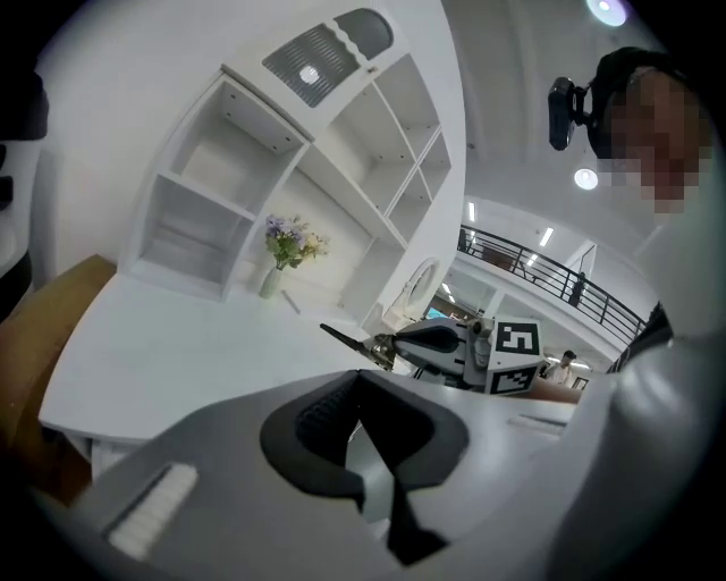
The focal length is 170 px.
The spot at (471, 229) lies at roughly 432.3 cm from the camera.
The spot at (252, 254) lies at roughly 62.0 cm from the camera.
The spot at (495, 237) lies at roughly 389.3 cm from the camera.
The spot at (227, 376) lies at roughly 23.3 cm from the camera.
